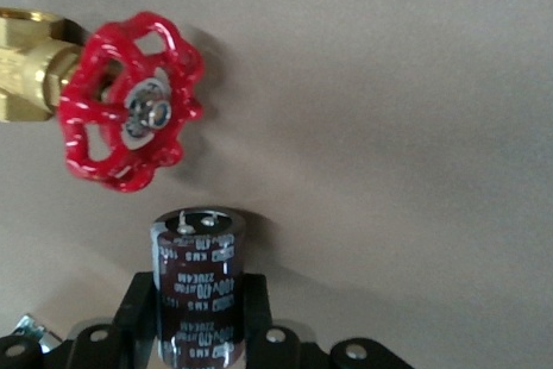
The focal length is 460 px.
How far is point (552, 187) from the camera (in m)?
0.135
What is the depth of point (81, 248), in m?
0.189
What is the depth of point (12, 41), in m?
0.140
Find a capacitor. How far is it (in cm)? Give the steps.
Position in the image: (194, 291)
Opposite edges: (156, 291), (242, 291)
Span in the image = 242 − 156 = 86 px
True span ≈ 2.7 cm
Distance = focal length × true span ÷ span in the image = 460 × 2.7 ÷ 86 = 14.4 cm
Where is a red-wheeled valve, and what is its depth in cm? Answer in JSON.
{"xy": [130, 102], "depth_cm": 12.5}
